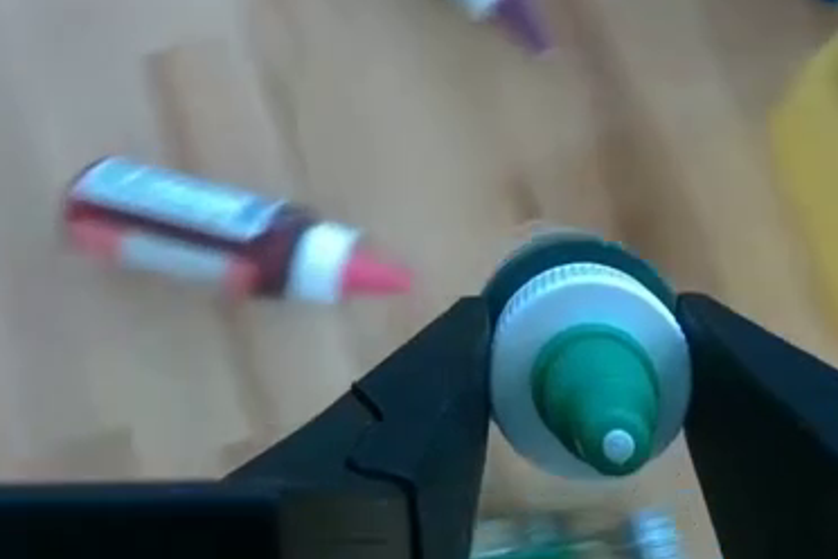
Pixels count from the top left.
[request] Determine the physical width of the red-capped bottle at 179,226. Answer in a sentence.
[reply] Width-wise, the red-capped bottle at 179,226 comes in at 3.7 cm.
[request] How much length does the red-capped bottle at 179,226 have? Answer in a sentence.
[reply] Lengthwise, the red-capped bottle at 179,226 comes in at around 12.1 cm.
[request] camera to the red-capped bottle at 179,226 distance pls
Answer in a sentence.
[reply] Relative to the camera, the red-capped bottle at 179,226 sits at a depth of 24.9 cm.
